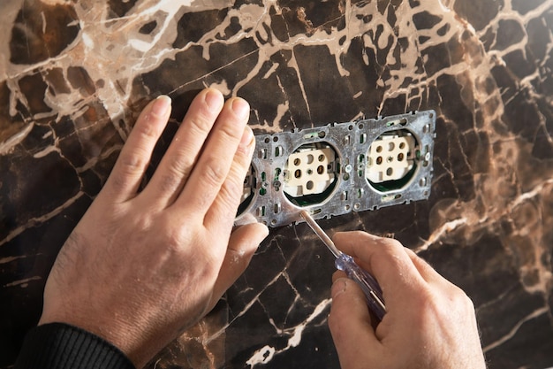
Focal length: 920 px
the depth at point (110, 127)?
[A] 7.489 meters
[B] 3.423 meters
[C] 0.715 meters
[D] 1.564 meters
[C] 0.715 meters
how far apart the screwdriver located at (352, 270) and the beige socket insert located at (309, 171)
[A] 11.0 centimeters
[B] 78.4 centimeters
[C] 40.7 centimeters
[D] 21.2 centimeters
[A] 11.0 centimeters
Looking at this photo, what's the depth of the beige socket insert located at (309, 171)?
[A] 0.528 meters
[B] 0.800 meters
[B] 0.800 meters
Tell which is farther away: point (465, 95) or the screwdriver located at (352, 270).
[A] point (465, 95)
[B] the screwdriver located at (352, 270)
[A] point (465, 95)
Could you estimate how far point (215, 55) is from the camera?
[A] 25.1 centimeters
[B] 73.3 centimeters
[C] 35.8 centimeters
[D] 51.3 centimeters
[B] 73.3 centimeters
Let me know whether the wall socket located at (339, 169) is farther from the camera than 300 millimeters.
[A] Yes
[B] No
[A] Yes
